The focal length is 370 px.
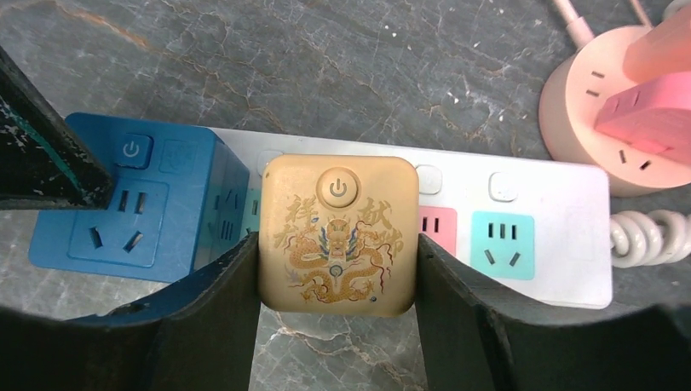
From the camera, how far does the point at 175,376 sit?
0.223 ft

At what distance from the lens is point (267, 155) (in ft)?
0.646

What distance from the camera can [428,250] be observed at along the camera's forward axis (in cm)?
12.4

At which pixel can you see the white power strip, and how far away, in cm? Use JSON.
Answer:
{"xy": [538, 266], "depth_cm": 19.3}

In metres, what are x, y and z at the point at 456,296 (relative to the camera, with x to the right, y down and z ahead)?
(0.027, 0.025, 0.091)

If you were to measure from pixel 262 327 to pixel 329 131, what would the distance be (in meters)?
0.125

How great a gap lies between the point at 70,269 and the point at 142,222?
1.15 inches

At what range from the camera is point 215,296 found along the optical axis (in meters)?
0.089

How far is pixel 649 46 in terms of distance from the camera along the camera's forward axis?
201mm

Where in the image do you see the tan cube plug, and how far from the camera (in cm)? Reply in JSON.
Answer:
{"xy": [336, 207], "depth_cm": 12.8}

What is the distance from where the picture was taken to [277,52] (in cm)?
24.1

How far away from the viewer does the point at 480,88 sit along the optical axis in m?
0.243

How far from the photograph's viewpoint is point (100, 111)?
0.229 metres

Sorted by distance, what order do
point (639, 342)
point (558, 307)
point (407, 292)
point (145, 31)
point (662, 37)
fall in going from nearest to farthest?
point (639, 342) → point (558, 307) → point (407, 292) → point (662, 37) → point (145, 31)

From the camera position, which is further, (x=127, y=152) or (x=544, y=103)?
(x=544, y=103)

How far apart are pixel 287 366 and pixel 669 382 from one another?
0.655ft

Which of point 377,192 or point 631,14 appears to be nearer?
point 377,192

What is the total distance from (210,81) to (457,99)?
16.0 centimetres

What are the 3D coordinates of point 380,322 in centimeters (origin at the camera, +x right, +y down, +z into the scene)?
(2.0, 7.4, 21.5)
